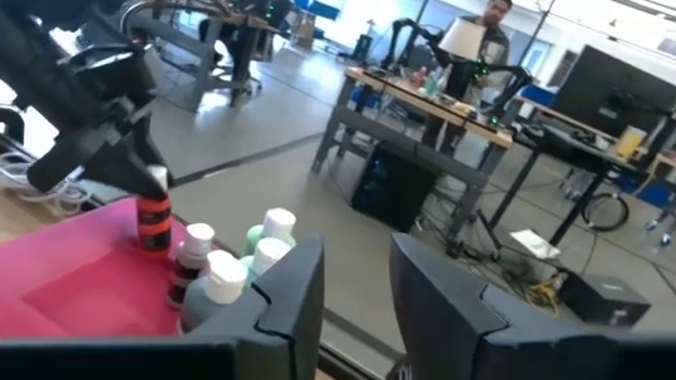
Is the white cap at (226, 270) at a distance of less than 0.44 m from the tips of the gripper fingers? yes
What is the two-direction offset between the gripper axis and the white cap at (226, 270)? 0.082 m left, then 0.104 m down
